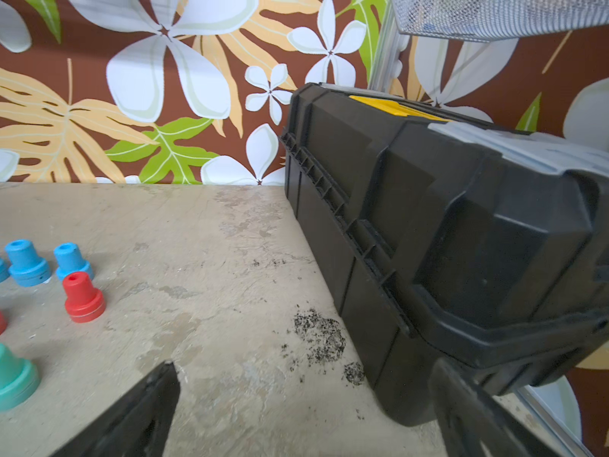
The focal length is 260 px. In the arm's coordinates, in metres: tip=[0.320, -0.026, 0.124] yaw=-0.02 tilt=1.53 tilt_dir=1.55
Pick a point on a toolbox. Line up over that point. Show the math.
Toolbox: at (434, 221)
Going straight down, the gripper lands: below the picture
Error right in the picture: about 0.062 m
Error up in the picture: about 0.058 m
Picture right, in the arm's axes = (cos(yaw), sin(yaw)) = (cos(-0.02), sin(-0.02)) = (1.000, -0.020)
Picture up, in the arm's axes = (-sin(yaw), cos(yaw)) = (0.020, 1.000)
Move = error right * picture right + error up * picture up = 0.062 * (1.000, -0.020) + 0.058 * (0.020, 1.000) = (0.063, 0.057) m
Target = tip + move = (0.320, -0.026) + (0.063, 0.057) = (0.383, 0.031) m
Length of the move = sqrt(0.063^2 + 0.057^2) = 0.085 m
Lined up already (within 0.02 m)? 0.085 >= 0.02, so no
